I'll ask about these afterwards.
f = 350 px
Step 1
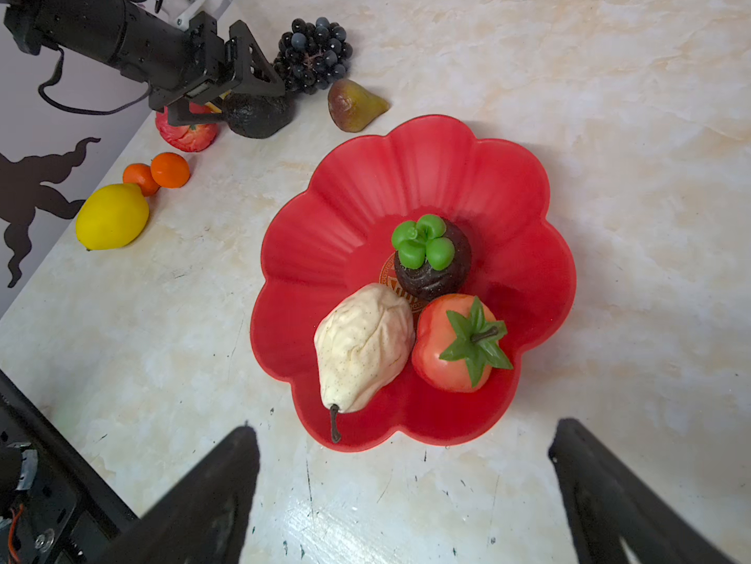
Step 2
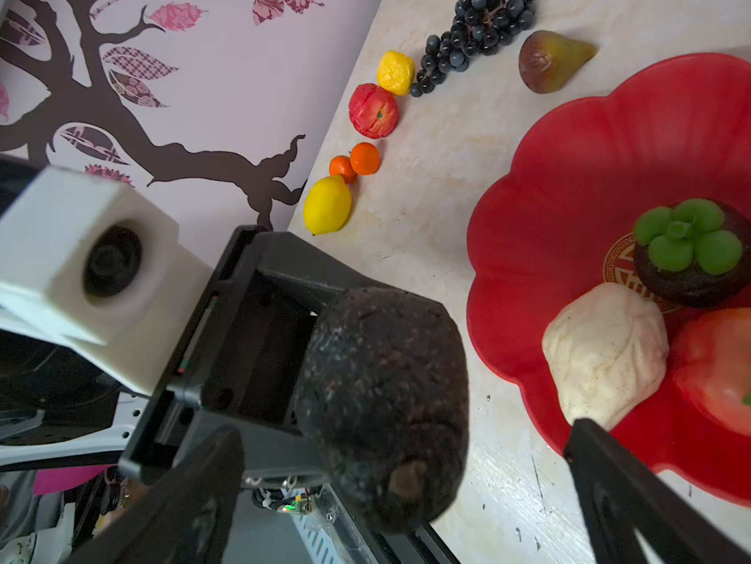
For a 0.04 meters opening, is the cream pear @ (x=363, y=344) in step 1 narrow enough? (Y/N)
N.
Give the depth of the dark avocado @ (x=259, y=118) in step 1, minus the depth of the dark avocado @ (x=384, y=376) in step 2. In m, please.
0.354
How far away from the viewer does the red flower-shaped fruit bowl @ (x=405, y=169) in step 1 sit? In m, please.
0.338
